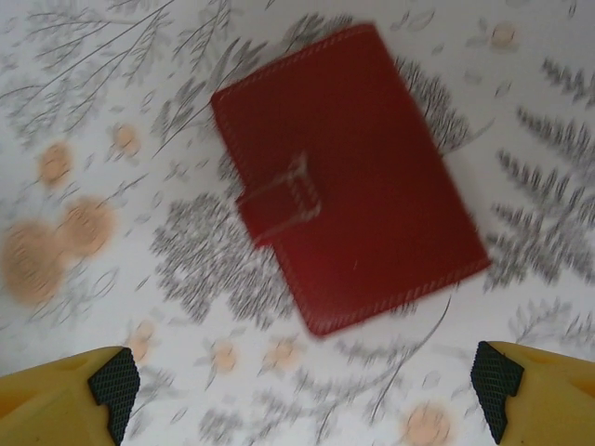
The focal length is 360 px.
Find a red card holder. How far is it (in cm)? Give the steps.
Location: (350, 194)
Endpoints: (281, 60), (397, 306)
Size in the image = √((397 - 281)² + (306 - 60)²) = 272 px
Actual size ≈ 10.2 cm
Distance from the camera = focal length × actual size / size in the image = 360 × 10.2 / 272 = 13.5 cm
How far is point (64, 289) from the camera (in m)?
0.19
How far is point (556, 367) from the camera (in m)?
0.07
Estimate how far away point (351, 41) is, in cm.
13.7
